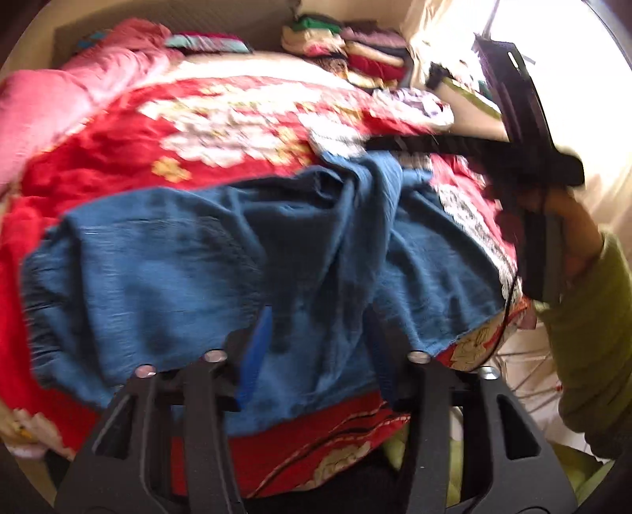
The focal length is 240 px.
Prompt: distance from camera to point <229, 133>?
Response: 11.3 inches

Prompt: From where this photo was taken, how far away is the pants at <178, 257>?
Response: 5.7 inches

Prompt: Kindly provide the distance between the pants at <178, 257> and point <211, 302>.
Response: 1.5 inches

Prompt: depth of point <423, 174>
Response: 11.9 inches

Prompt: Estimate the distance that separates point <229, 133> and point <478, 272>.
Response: 14.1 inches

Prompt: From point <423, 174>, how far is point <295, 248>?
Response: 9.3 inches

